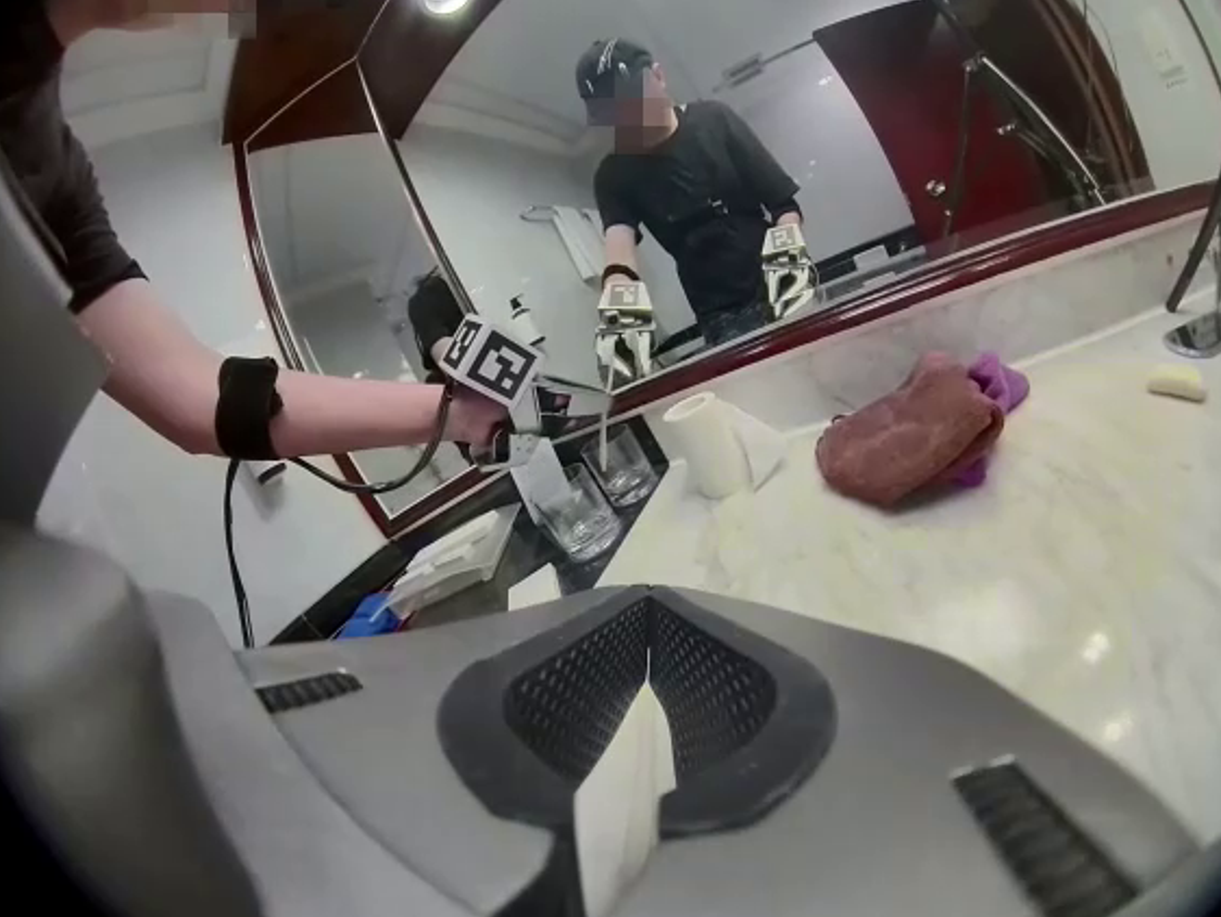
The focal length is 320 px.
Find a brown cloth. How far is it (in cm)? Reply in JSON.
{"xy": [933, 429], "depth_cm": 20.1}
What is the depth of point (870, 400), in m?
0.337
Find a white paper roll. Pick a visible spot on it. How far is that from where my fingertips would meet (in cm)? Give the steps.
Where the fingertips would meet: pixel (633, 569), depth ~ 10.7 cm
White paper roll: pixel (700, 429), depth ~ 32.8 cm
Ahead = object depth - fingertip depth = 32.8 - 10.7 = 22.1 cm
Right of the fingertips ~ 5.5 cm
Down from the fingertips ~ -4.0 cm
Distance = sqrt(ahead**2 + right**2 + down**2) = sqrt(22.1**2 + 5.5**2 + (-4.0)**2) = 23.1 cm
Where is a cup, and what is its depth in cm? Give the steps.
Pixel: (578, 520)
Opposite edges: (549, 534), (604, 498)
Apparent span = sqrt((604 - 549)**2 + (534 - 498)**2) = 66 px
Real span ~ 7.7 cm
Depth = focal length * real span / apparent span = 320 * 7.7 / 66 = 37.3 cm
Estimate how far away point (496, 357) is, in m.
0.273
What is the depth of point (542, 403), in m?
0.332
